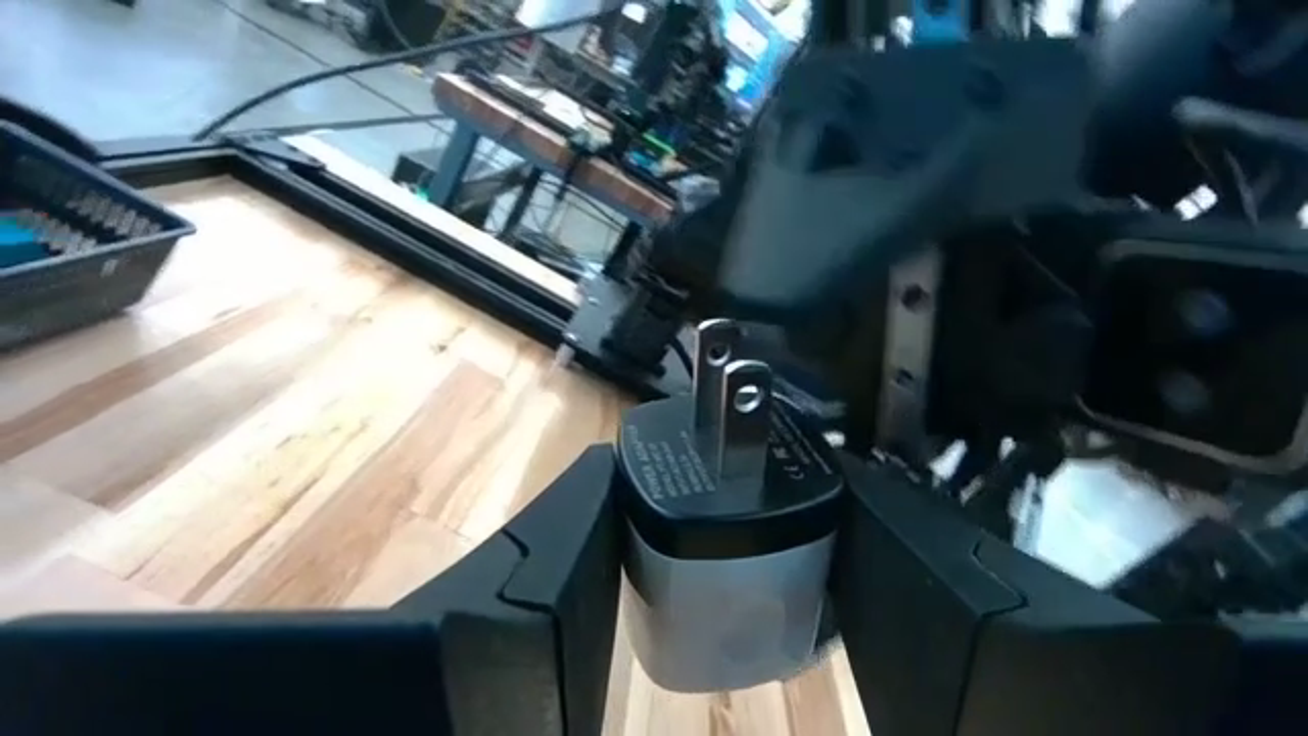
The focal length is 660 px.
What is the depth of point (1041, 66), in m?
0.111
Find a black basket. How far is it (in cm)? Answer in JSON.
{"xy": [115, 225], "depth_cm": 35.8}
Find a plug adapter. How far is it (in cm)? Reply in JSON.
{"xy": [728, 471], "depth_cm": 9.0}
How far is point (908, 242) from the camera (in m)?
0.114
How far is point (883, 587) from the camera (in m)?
0.077
